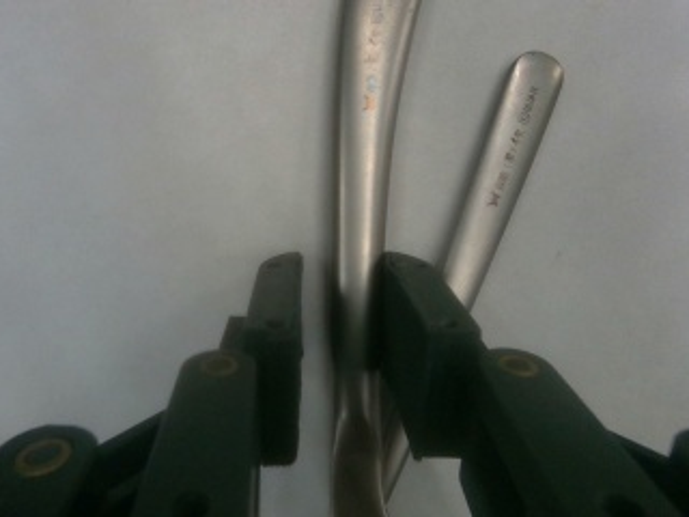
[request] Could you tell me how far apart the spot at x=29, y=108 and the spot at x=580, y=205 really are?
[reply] Best guess: 13.2 cm.
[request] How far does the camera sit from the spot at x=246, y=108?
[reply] 10.8 cm from the camera.
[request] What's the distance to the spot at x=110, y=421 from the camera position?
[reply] 10.5 cm or so.
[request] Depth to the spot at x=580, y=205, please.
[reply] 11.7 cm.
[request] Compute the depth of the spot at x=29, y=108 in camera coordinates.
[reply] Roughly 10.2 cm.
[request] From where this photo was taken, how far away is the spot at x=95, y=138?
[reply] I'd say 10.4 cm.
